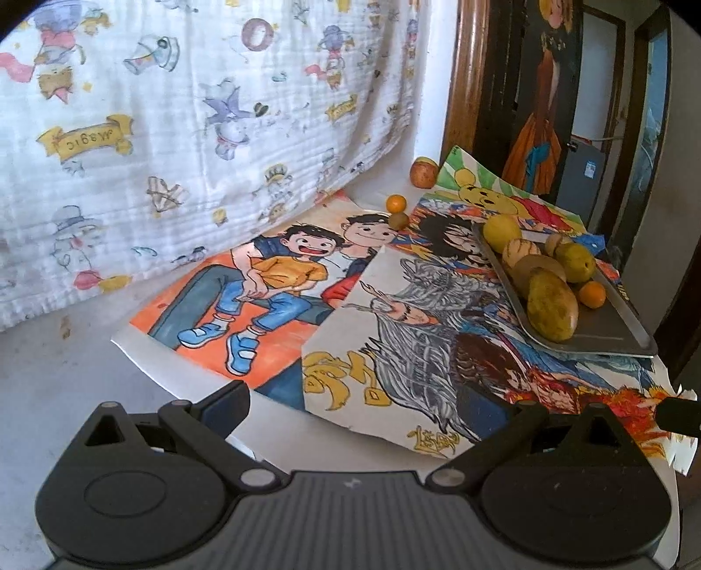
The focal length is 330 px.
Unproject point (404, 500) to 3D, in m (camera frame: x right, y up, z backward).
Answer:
(0.009, -0.037, -0.053)

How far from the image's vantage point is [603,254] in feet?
1.508

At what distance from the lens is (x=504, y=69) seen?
70.7 cm

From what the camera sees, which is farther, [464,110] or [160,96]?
[464,110]

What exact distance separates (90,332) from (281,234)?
0.255 meters

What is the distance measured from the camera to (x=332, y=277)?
338 millimetres

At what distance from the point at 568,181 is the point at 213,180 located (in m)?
2.056

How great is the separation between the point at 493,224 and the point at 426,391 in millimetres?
307

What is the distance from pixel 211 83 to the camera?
0.663 feet

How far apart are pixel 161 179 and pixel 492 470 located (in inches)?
10.55

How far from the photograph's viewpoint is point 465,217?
54.4 centimetres

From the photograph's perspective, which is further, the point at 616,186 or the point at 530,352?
the point at 616,186

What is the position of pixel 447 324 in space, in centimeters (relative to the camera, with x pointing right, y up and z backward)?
(8.5, -1.8, -28.6)

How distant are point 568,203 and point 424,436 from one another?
210.1cm

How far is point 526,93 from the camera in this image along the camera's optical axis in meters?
0.821

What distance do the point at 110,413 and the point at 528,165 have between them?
1353 millimetres

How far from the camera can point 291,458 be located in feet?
0.572

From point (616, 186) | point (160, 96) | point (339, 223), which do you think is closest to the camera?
point (160, 96)

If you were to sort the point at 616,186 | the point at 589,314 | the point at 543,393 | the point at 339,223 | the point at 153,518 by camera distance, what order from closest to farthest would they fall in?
the point at 153,518, the point at 543,393, the point at 589,314, the point at 339,223, the point at 616,186

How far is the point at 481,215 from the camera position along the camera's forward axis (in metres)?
0.546

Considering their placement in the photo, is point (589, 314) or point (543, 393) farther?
point (589, 314)

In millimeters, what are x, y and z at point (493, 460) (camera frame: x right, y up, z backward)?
(32, -36, -63)

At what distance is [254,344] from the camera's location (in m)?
0.240
